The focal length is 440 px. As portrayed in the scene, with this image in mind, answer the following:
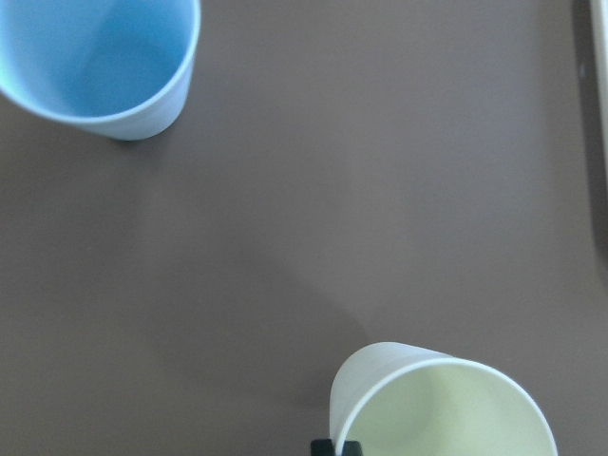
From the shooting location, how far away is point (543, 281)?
275 millimetres

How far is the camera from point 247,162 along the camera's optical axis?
0.794ft

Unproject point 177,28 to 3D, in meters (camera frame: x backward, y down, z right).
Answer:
(-0.200, -0.092, -0.058)

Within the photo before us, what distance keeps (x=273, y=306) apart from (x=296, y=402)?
0.056 meters

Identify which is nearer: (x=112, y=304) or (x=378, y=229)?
(x=112, y=304)

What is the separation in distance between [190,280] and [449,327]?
15.3cm

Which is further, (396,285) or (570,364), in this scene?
(570,364)

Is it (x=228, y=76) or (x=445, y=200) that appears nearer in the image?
(x=228, y=76)

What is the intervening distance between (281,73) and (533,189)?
168 mm

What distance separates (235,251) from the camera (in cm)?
24.1

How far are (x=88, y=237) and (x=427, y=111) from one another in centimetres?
20.1

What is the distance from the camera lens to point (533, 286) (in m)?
0.274

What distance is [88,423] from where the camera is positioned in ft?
0.749

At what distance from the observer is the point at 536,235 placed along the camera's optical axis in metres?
0.274

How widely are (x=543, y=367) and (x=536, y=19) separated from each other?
0.216 metres

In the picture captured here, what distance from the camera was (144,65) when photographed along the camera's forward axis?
0.230 m

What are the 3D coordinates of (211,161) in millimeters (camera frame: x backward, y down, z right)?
(-238, -38, -50)

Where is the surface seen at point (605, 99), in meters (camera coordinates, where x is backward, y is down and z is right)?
(-0.276, -0.082, 0.189)

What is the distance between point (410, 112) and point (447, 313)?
0.398 ft

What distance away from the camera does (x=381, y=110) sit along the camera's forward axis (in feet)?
0.838

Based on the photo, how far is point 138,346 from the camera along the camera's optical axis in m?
0.232
